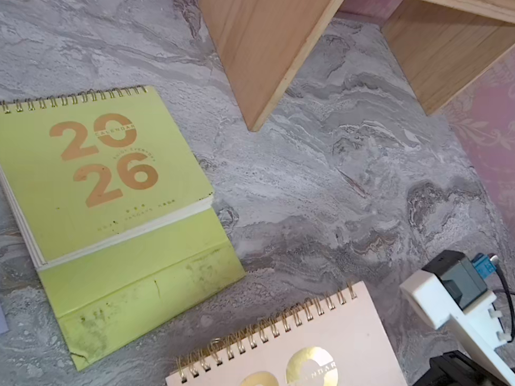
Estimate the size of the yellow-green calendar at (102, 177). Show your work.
Real span ≈ 21.4 cm
Edges: (69, 95), (162, 322)
Span in pixels = √((162 − 69)² + (322 − 95)²) = 245 px
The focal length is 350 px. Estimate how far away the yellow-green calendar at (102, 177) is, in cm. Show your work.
Depth = focal length × real span ÷ span in pixels = 350 × 21.4 ÷ 245 = 30.6 cm
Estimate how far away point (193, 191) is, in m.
0.349
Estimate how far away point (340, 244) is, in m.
0.435
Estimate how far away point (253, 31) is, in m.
0.394
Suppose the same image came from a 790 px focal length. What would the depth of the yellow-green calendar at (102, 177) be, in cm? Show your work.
Depth = focal length × real span ÷ span in pixels = 790 × 21.4 ÷ 245 = 69.0 cm
